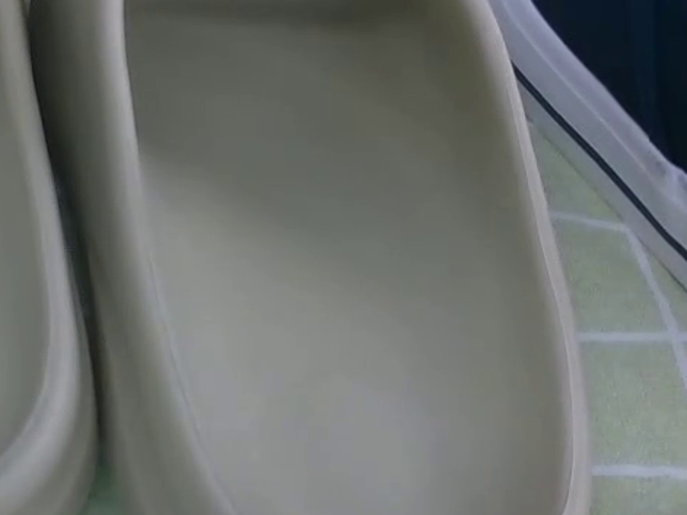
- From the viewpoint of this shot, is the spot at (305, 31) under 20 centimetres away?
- nope
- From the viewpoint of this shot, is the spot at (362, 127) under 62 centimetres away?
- yep
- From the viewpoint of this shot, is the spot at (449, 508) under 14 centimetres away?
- nope
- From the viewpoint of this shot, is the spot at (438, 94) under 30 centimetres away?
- nope
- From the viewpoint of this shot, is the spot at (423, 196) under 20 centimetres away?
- nope
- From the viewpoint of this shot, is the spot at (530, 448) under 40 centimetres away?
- yep
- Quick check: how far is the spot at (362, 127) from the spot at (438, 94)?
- The distance is about 2.3 centimetres.
